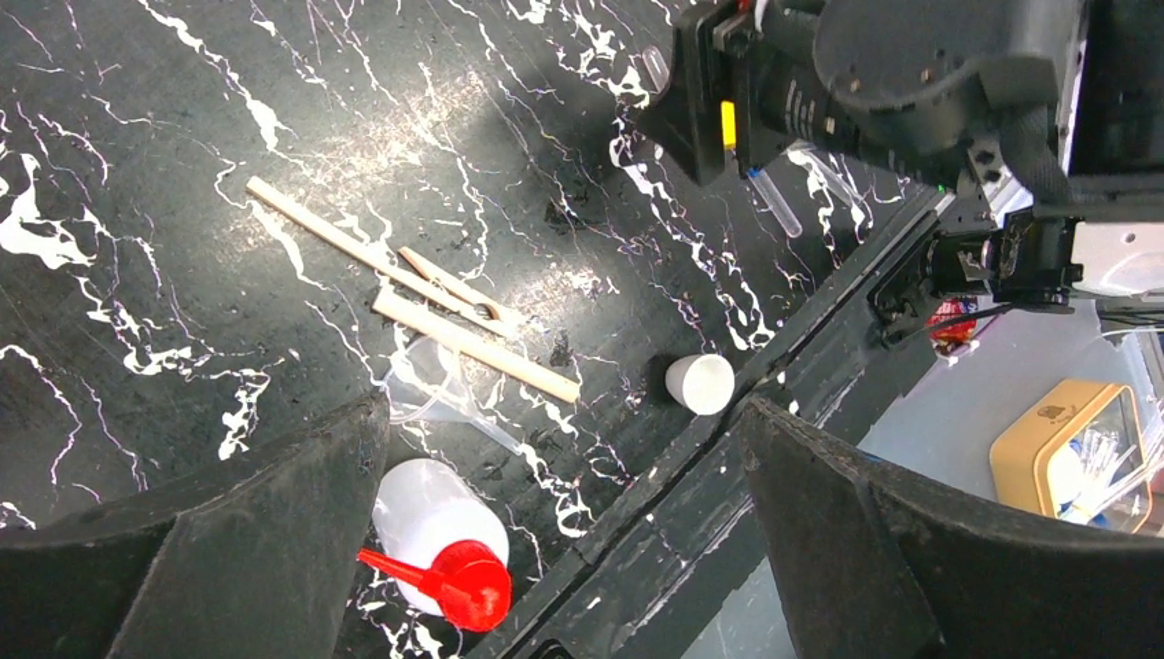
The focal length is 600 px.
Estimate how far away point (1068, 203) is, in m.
0.222
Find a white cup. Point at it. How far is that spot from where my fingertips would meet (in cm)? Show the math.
Where the fingertips would meet: at (561, 406), depth ≈ 14.9 cm
White cup: at (700, 376), depth ≈ 43.8 cm
Forward = object depth - fingertip depth = 43.8 - 14.9 = 28.9 cm
Right of the fingertips ≈ 9.8 cm
Down from the fingertips ≈ 1.3 cm
Distance = √(forward² + right² + down²) = √(28.9² + 9.8² + 1.3²) = 30.5 cm
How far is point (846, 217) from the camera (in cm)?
54.2
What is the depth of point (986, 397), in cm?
65.1
